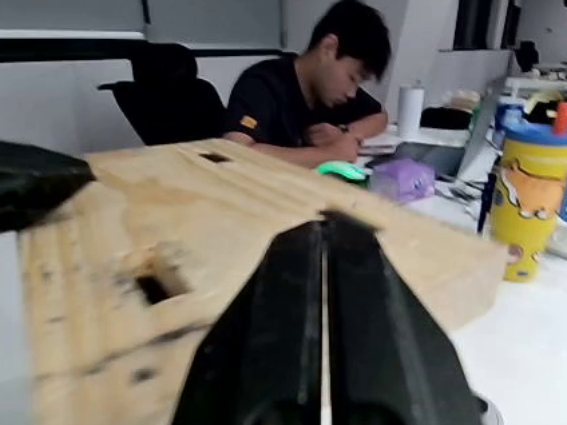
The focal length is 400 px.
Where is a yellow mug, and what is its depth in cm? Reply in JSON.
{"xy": [539, 165], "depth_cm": 50.7}
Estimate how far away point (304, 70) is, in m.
1.122
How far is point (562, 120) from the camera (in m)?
0.498
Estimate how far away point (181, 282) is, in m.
0.137
